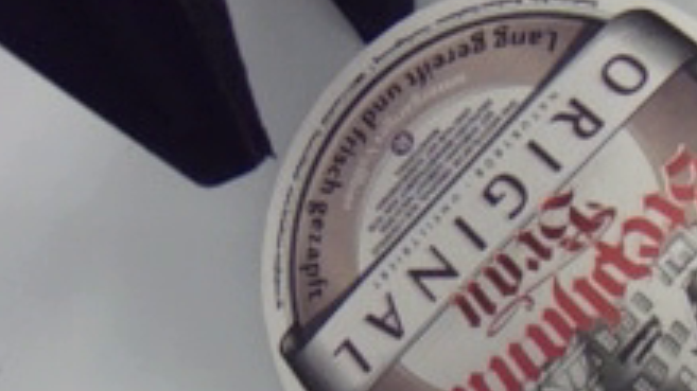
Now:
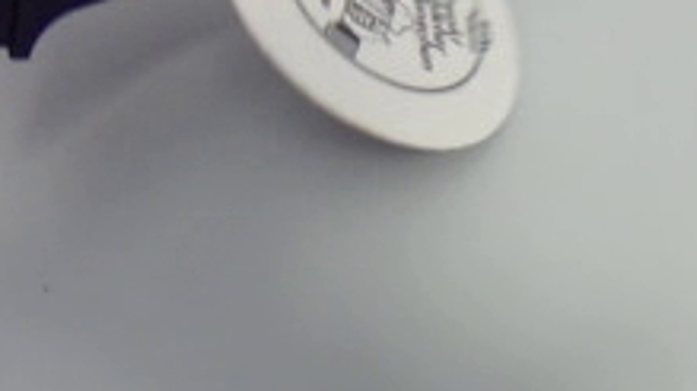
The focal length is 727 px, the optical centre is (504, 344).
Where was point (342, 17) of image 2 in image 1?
moved
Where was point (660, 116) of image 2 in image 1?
out of view
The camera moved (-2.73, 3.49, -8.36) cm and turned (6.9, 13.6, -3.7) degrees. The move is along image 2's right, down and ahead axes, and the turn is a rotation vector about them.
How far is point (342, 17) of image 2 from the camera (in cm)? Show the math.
Match in image 1: it moved, so can't triangulate
Estimated depth ≈ 16.2 cm
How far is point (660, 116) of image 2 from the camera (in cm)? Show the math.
Match in image 1: out of view, so can't triangulate
Estimated depth ≈ 20.7 cm
